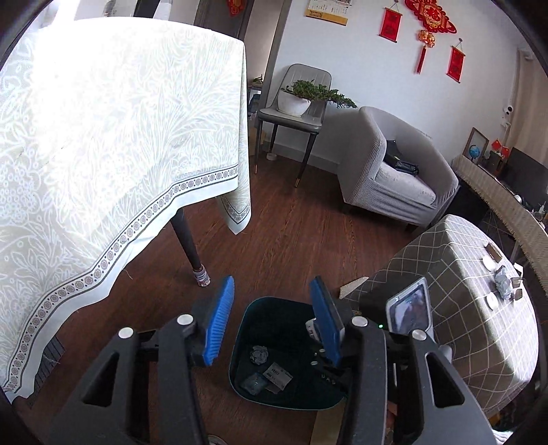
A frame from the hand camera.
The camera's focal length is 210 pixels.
Is the spot at pixel [343, 187] nearer to the point the photo was taken from than the flat dark packet near [254, 383]? Answer yes or no.
Answer: no
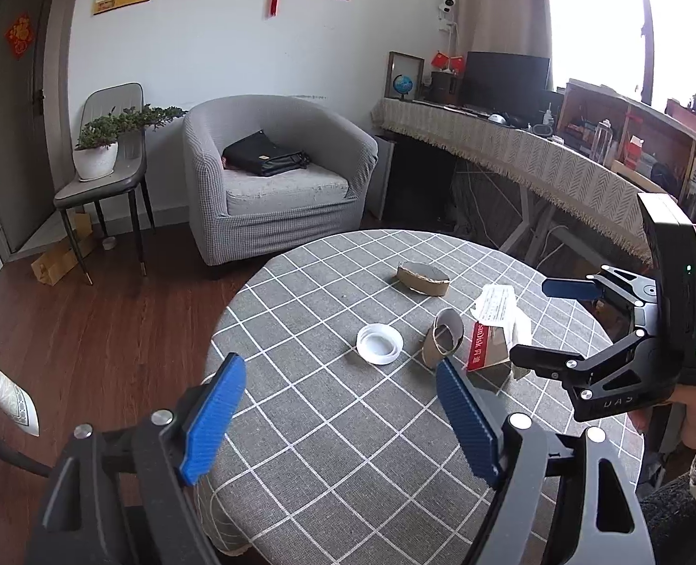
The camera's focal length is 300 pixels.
Is the red-printed carton near [487, 349] nearer to the point the photo was taken from than the long desk near [559, 167]? Answer yes or no.
Answer: yes
